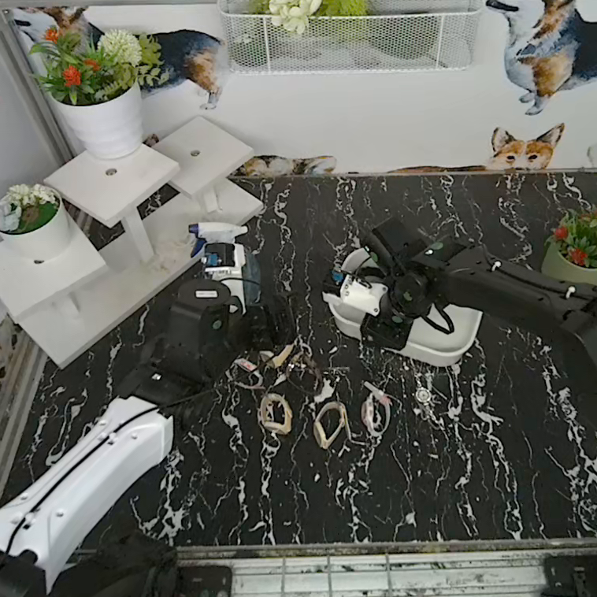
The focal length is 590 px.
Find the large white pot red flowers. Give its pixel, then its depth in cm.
(95, 87), 86.1 cm
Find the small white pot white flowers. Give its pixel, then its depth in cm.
(31, 220), 85.9 cm
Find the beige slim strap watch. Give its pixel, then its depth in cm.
(326, 440), 85.7 cm
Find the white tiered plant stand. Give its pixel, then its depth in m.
(139, 213), 1.013 m
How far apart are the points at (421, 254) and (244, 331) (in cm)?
24.1
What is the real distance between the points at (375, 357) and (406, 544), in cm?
28.1
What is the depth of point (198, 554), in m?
0.803
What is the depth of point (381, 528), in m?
0.812
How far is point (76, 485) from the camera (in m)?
0.485
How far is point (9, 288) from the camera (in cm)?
87.6
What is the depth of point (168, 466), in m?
0.866
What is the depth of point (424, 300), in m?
0.745
